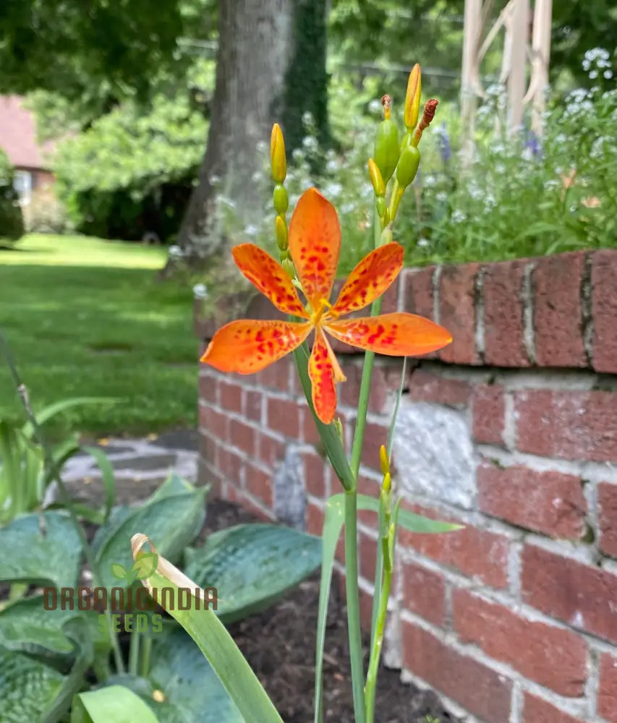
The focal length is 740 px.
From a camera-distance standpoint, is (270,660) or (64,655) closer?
(64,655)

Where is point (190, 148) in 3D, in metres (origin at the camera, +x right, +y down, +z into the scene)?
(-3.55, -6.41, 22.30)

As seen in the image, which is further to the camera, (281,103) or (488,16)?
(281,103)

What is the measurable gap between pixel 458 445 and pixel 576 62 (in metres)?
7.86

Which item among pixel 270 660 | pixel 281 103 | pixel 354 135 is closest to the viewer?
pixel 270 660

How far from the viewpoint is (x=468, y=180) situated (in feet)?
5.80

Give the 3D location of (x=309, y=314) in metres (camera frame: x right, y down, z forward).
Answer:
(0.00, -0.03, 0.55)

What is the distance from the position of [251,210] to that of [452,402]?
4.15 meters

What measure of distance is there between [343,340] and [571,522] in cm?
73

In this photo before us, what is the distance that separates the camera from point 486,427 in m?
1.27

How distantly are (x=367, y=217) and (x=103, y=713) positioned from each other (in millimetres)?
1346

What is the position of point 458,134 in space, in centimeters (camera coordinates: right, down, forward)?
(47, -71, 231)

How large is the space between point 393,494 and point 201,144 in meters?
21.9

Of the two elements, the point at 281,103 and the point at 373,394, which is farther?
the point at 281,103

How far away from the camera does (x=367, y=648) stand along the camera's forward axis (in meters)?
1.54

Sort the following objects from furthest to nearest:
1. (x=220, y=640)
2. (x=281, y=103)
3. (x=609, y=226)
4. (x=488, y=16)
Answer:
(x=281, y=103)
(x=488, y=16)
(x=609, y=226)
(x=220, y=640)

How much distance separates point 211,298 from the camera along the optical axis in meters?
2.24

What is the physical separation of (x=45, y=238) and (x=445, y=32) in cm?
1460

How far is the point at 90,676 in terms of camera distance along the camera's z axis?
4.76 ft

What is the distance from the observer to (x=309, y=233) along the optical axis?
55cm

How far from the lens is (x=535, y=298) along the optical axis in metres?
1.12

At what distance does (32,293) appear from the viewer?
8.84m

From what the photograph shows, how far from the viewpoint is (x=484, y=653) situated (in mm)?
1282
